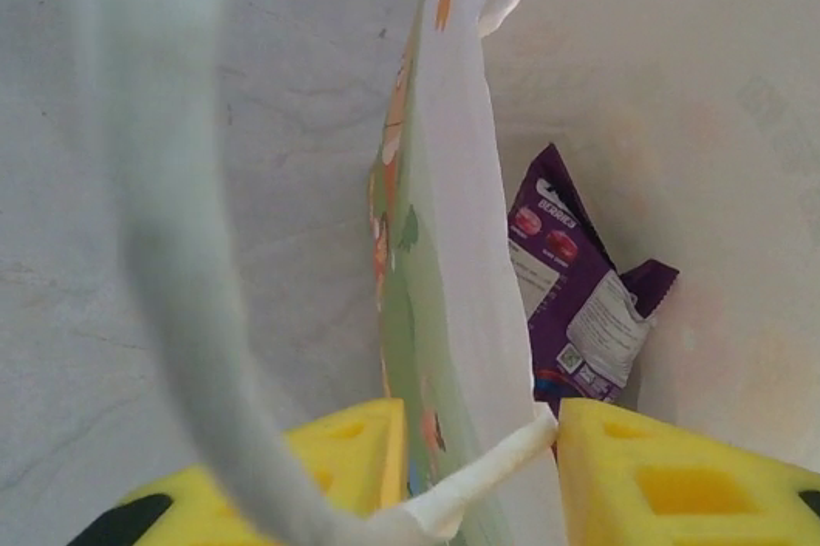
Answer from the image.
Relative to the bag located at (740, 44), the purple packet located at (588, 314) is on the left in the image.
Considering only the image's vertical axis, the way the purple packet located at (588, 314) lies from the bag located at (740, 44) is down.
